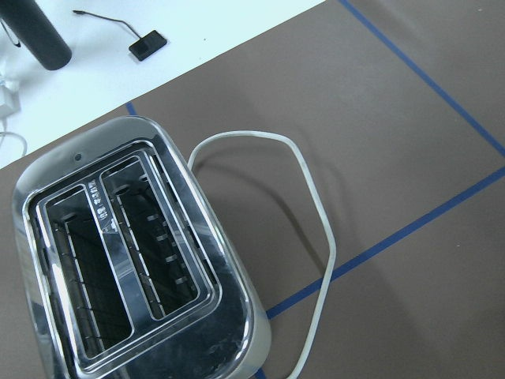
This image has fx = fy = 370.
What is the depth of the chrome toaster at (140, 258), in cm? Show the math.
Real span ≈ 16.3 cm
Opposite edges: (26, 287), (226, 237)
Span in the image = √((226 − 26)² + (287 − 237)²) = 206 px
Depth = focal length × real span ÷ span in the image = 370 × 16.3 ÷ 206 = 29.3 cm
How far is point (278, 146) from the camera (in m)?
0.525
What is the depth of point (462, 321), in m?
0.398
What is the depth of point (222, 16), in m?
0.893
